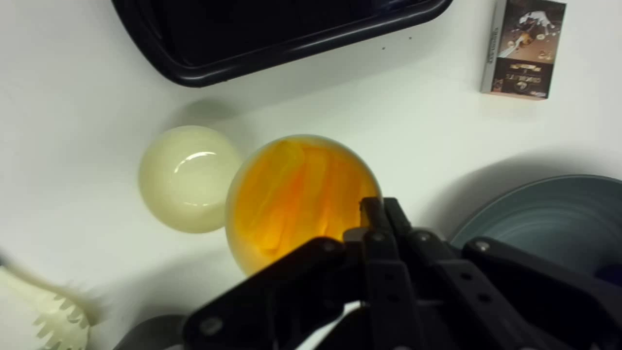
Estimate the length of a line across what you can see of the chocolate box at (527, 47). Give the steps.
Real size: about 5.3 cm
Edges: (490, 41), (556, 53)
Size in the image = sqrt((556 - 490)^2 + (53 - 41)^2) = 67 px
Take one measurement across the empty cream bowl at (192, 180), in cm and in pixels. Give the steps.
Real size: about 8.1 cm
Edges: (172, 228), (202, 127)
Size in the image = sqrt((202 - 172)^2 + (228 - 127)^2) = 105 px
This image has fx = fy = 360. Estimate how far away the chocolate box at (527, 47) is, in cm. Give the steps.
Depth = focal length * real size / size in the image = 360 * 5.3 / 67 = 28.5 cm
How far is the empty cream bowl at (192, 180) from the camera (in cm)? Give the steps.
Depth = focal length * real size / size in the image = 360 * 8.1 / 105 = 27.8 cm
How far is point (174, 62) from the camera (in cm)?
25.6
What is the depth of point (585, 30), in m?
0.307
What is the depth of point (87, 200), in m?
0.301
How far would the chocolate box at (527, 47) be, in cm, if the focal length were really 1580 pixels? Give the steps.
Depth = focal length * real size / size in the image = 1580 * 5.3 / 67 = 125.0 cm
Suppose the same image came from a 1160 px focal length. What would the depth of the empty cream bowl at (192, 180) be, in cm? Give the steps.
Depth = focal length * real size / size in the image = 1160 * 8.1 / 105 = 89.5 cm
